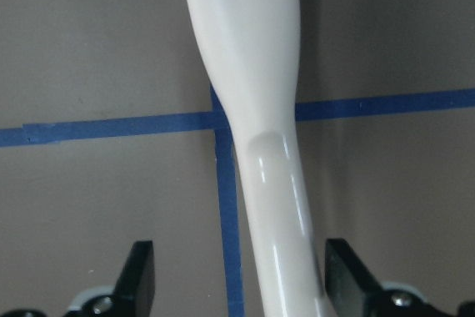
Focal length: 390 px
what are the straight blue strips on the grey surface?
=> Blue tape
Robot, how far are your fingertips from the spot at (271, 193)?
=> 3.7 centimetres.
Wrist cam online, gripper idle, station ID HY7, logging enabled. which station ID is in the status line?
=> The station ID is HY7.
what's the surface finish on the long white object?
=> Smooth and glossy
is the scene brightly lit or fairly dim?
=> Fairly dim
